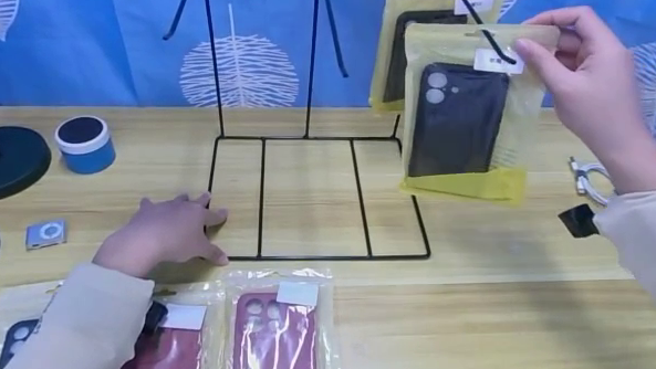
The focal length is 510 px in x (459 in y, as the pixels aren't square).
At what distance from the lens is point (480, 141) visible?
0.48 m

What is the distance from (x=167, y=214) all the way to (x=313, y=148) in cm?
27.4

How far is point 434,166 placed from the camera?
1.685ft

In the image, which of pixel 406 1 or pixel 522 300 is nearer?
pixel 406 1

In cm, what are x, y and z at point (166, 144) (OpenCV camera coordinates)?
(-22.2, -6.0, 69.4)

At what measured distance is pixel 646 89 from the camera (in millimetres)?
749

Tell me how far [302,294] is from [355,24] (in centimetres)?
38.1

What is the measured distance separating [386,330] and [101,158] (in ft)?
1.35

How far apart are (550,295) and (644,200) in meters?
0.22

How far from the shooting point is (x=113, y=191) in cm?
62.5

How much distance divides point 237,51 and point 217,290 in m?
0.35

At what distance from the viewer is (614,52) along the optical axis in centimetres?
37.8

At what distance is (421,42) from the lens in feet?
1.44

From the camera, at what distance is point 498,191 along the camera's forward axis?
0.52 metres

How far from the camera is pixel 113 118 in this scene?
0.72 m

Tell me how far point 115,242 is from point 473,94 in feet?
1.12

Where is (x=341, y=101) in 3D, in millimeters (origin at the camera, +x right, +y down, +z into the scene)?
(22, -143, 784)

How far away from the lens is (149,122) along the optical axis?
2.369 ft

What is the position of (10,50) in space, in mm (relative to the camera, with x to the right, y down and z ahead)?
(-428, -199, 649)
